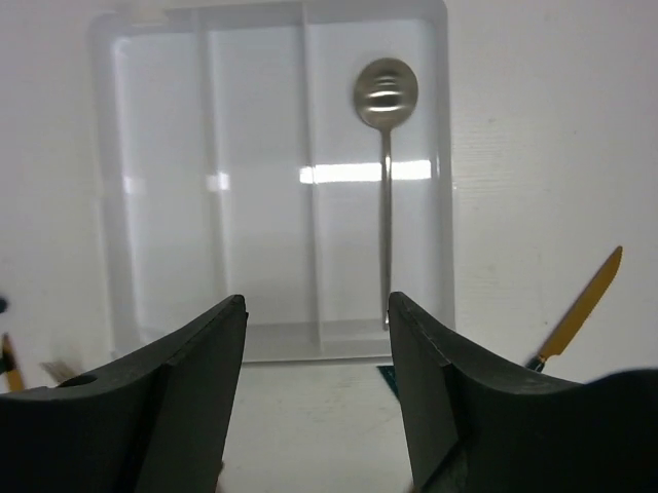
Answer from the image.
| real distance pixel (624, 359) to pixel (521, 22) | 29.3 cm |
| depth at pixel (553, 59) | 31.9 cm |
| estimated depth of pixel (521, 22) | 31.7 cm |
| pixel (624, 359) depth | 34.2 cm |
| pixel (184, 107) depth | 32.4 cm |
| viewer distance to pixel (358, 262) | 33.4 cm |
